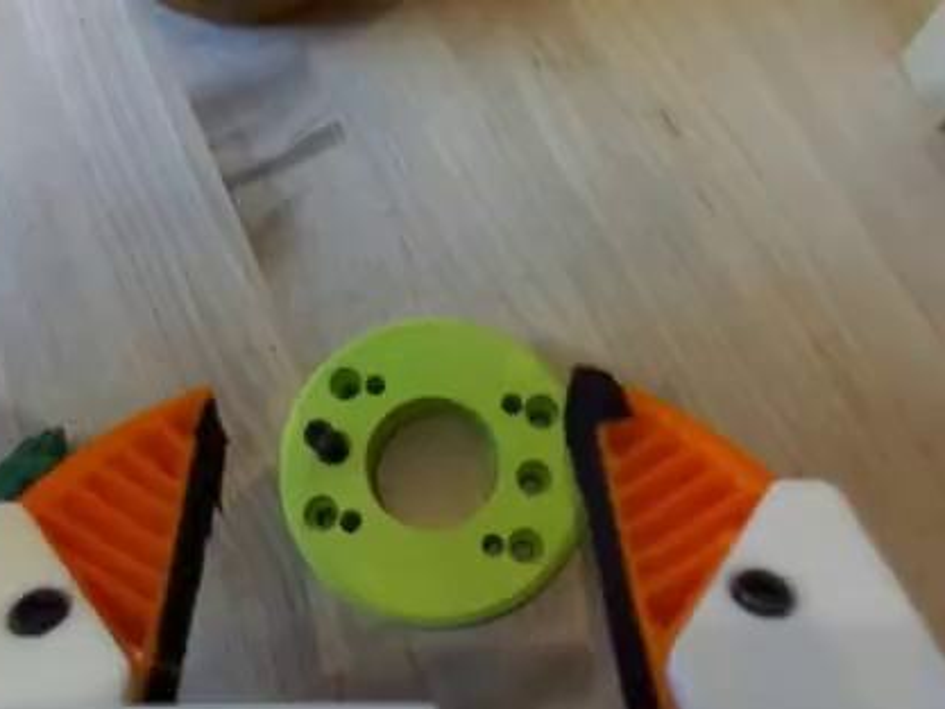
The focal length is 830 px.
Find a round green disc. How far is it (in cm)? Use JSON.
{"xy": [429, 576], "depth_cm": 23.5}
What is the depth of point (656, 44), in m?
0.311
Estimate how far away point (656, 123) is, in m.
0.300
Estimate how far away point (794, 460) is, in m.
0.259
